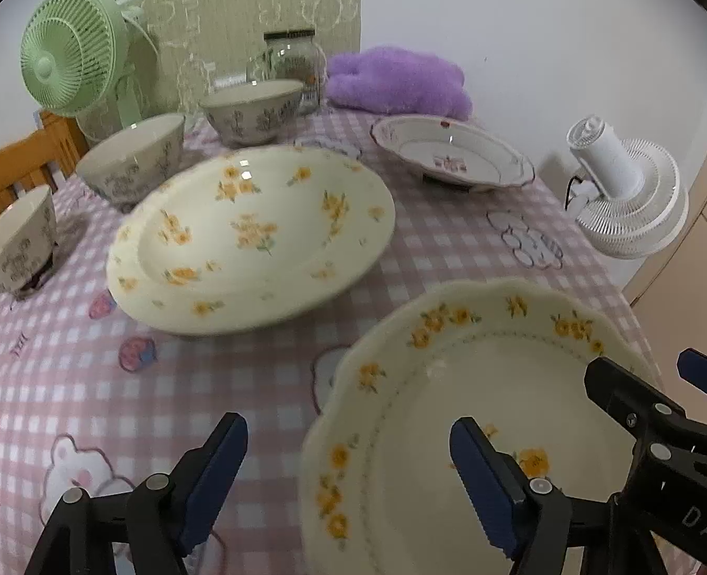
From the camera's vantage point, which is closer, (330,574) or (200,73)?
(330,574)

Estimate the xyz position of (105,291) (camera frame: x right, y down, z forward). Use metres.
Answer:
(-0.193, -0.004, 0.198)

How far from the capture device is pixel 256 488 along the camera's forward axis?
0.122 m

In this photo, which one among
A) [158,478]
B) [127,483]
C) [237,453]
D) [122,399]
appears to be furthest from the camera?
[122,399]

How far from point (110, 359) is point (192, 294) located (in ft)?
0.269

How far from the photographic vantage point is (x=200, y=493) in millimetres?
59

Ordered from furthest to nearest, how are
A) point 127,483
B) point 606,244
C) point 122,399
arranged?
point 606,244 → point 122,399 → point 127,483

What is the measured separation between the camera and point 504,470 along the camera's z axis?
65mm

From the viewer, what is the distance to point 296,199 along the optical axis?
25.1cm

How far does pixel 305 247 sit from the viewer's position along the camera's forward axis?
0.703 ft

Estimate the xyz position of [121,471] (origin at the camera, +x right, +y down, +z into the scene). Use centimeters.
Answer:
(-12.4, 9.2, 11.6)

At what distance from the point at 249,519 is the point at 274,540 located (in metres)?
0.015

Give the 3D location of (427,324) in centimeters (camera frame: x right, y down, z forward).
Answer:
(3.6, 1.7, 15.1)

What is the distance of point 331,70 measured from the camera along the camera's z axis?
0.426 m

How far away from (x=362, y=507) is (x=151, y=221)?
236 mm

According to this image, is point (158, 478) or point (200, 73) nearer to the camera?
point (158, 478)

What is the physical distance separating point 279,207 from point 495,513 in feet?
0.794

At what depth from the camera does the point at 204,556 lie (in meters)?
0.096

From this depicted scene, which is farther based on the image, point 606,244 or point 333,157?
point 606,244

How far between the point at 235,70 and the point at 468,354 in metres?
0.564

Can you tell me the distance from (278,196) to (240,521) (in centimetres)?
23.1

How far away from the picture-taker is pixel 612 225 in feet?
1.468

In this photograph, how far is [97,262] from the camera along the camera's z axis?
0.721 ft
